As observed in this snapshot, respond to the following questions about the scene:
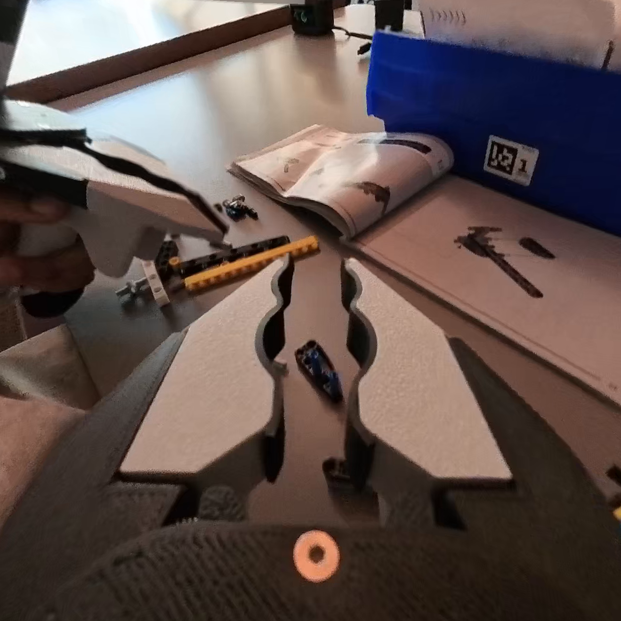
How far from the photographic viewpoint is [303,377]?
22.0cm

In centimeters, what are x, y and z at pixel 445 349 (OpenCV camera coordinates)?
(3.3, 0.9, 9.0)

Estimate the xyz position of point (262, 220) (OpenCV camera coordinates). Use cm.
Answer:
(-4.1, -7.9, 32.3)

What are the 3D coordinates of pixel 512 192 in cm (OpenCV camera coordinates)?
(16.6, -9.7, 30.2)

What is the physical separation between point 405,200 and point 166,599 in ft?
1.01

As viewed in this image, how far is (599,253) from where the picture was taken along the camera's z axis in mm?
249

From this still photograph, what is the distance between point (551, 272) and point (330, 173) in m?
0.18

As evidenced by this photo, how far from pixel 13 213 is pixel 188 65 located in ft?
1.90

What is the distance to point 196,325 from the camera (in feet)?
0.32

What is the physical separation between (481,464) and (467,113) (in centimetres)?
30.0

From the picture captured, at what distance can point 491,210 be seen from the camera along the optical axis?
0.29 meters

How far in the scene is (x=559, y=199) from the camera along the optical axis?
0.902ft

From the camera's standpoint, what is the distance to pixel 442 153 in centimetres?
30.8

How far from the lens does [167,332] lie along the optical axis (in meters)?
0.26

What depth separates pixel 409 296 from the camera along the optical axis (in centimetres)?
25.0

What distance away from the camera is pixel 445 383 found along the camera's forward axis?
0.08 m

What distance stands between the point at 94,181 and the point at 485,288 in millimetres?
228
